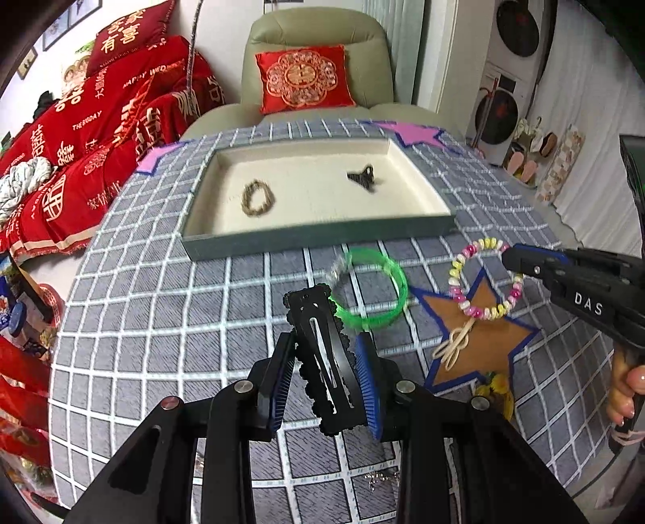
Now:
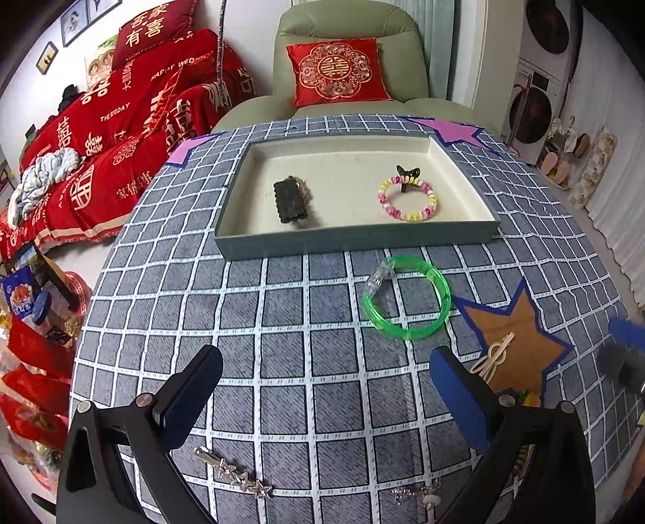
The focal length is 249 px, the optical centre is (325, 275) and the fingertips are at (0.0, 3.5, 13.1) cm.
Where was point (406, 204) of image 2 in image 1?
[364, 202]
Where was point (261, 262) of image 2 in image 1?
[224, 262]
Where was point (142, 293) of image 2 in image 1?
[113, 297]
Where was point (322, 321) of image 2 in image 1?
[283, 314]
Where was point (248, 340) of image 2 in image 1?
[215, 336]
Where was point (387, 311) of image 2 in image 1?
[345, 302]
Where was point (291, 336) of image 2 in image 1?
[255, 330]
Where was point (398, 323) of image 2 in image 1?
[356, 313]
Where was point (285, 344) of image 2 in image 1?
[249, 337]
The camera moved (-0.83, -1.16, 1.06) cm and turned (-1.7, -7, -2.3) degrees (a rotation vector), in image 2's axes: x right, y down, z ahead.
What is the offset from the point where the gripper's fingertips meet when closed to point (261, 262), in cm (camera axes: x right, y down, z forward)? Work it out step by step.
In image 1: (224, 262)
Lens distortion: too large to triangulate
Depth by eye: about 23.7 cm
Right of the camera: about -6.3 cm
Down from the camera: about -1.3 cm
From the fingertips = (right, down, depth) - fingertips = (-6.3, -1.3, 23.7) - (0.0, 3.5, 13.1) = (-6.3, -4.8, 10.6) cm
Would the fingertips close on that exact spot? no
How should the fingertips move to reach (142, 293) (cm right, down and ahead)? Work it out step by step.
In image 1: (113, 297)
Lens distortion: too large to triangulate
Depth by eye: about 22.1 cm
Right of the camera: about -20.3 cm
Down from the camera: about 2.0 cm
From the fingertips = (right, down, depth) - fingertips = (-20.3, 2.0, 22.1) - (0.0, 3.5, 13.1) = (-20.3, -1.5, 9.0) cm
Would the fingertips close on that exact spot? no
